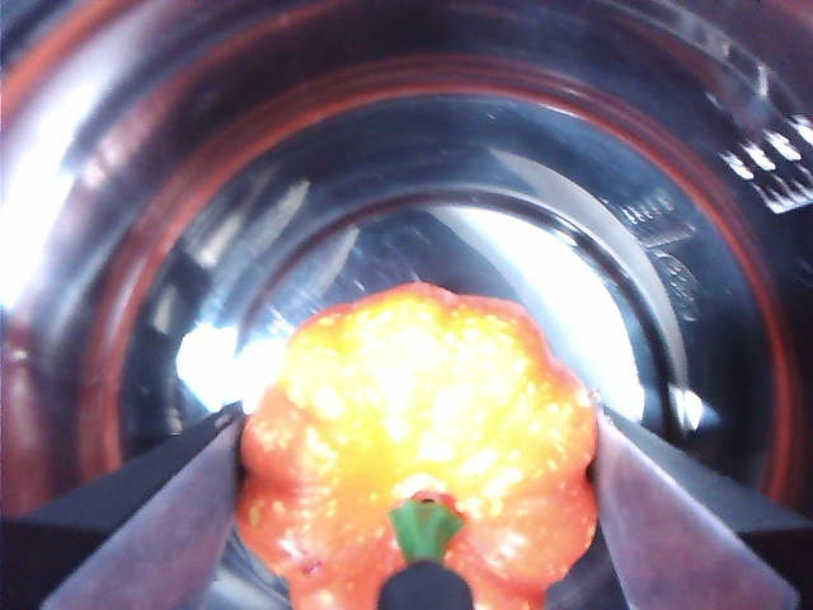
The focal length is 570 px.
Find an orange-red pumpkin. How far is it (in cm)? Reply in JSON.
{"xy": [419, 445], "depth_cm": 10.6}
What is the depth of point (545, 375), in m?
0.110
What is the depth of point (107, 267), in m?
0.135
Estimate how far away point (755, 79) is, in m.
0.126
